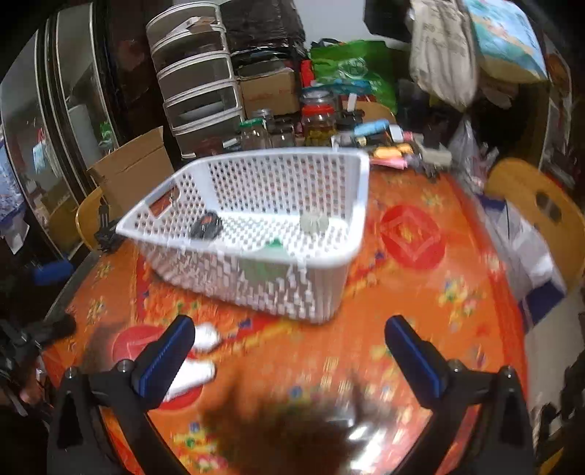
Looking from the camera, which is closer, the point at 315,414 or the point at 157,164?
the point at 315,414

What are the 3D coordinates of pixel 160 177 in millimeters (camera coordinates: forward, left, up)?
(550, 375, 213)

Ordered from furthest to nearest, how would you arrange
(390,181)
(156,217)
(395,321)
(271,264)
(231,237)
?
(390,181) → (231,237) → (156,217) → (271,264) → (395,321)

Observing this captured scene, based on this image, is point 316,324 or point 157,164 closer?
point 316,324

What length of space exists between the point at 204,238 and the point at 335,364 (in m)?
0.27

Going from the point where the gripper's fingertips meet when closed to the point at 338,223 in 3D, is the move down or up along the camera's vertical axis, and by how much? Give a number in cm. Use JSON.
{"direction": "up", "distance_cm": 8.0}

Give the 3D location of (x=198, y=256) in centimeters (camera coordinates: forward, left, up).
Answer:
(19.1, 8.3, -0.5)

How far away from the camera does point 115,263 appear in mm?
389

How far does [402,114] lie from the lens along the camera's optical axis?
2.668ft

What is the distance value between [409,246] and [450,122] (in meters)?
0.68

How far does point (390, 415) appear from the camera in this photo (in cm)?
15.5

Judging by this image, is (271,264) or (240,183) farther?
(240,183)

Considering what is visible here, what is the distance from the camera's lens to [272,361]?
0.22 metres

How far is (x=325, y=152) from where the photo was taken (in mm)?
287

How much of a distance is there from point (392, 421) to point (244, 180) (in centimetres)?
39.4

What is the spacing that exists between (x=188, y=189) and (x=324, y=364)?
344 millimetres

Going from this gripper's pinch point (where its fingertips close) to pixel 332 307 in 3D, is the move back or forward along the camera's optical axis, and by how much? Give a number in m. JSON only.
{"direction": "forward", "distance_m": 0.087}

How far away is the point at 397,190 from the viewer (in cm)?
41.2

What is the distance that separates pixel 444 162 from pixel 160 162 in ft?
2.63

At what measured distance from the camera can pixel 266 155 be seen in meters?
0.32

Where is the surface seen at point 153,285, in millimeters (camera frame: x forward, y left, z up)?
(325, 229, -57)

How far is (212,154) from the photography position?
498mm

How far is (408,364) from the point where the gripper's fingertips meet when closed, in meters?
0.07

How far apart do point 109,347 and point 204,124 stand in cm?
59.7

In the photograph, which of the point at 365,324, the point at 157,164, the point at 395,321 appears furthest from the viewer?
the point at 157,164

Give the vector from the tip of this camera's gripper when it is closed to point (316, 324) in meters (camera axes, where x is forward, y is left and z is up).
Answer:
(0.113, -0.029, -0.046)

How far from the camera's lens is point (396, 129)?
1.716 feet
